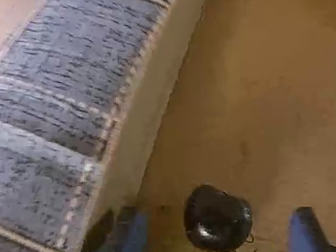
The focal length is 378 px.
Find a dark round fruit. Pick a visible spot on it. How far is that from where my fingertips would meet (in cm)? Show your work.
Where the fingertips would meet: pixel (217, 216), depth ~ 13.1 cm
Dark round fruit: pixel (217, 226), depth ~ 13.0 cm
Ahead = object depth - fingertip depth = 13.0 - 13.1 = -0.1 cm
Right of the fingertips ~ 0.0 cm
Down from the fingertips ~ 0.4 cm
Straight-line distance = sqrt(ahead**2 + right**2 + down**2) = sqrt((-0.1)**2 + 0.0**2 + 0.4**2) = 0.4 cm
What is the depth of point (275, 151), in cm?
16.7
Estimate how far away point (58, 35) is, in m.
0.17
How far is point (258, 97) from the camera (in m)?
0.18
